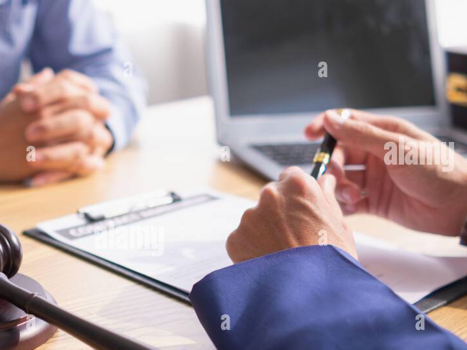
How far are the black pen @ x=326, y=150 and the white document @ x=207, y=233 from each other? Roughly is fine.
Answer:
0.12 m
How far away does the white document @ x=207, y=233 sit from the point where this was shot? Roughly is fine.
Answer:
0.73 m
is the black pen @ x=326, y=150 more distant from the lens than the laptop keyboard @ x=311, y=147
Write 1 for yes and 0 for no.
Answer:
0
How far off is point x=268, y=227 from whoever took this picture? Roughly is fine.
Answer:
0.61 m
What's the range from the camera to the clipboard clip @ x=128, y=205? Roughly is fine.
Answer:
0.78 m
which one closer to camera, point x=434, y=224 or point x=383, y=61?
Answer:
point x=434, y=224
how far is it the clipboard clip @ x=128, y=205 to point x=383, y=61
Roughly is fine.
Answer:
0.43 m
